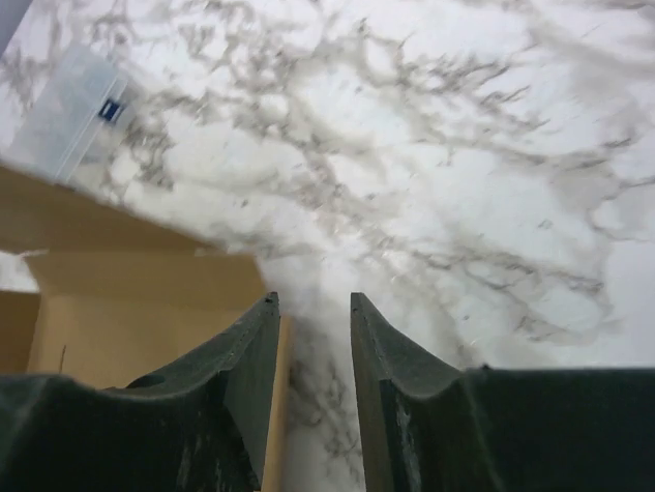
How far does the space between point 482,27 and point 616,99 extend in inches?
4.69

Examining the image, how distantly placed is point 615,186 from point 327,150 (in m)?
0.224

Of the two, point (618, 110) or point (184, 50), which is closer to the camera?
point (618, 110)

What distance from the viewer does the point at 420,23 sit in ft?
1.166

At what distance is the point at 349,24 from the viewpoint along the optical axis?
15.35 inches

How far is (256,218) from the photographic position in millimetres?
392

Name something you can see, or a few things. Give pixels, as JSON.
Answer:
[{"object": "small clear plastic case", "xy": [73, 121]}]

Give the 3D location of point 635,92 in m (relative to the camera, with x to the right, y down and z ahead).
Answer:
(0.210, -0.104, 0.272)

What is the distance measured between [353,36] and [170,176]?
24.6 centimetres

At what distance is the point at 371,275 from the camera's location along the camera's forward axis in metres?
0.329

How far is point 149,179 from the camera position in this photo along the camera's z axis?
0.472 m

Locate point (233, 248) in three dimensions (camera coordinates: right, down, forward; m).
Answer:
(-0.092, 0.002, 0.398)

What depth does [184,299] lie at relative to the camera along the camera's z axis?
0.362 metres

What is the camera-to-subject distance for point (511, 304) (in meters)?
0.279

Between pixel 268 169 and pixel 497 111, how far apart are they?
210mm

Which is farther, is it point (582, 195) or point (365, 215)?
point (365, 215)

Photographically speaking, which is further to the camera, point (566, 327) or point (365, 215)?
point (365, 215)

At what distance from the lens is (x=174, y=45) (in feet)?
1.648
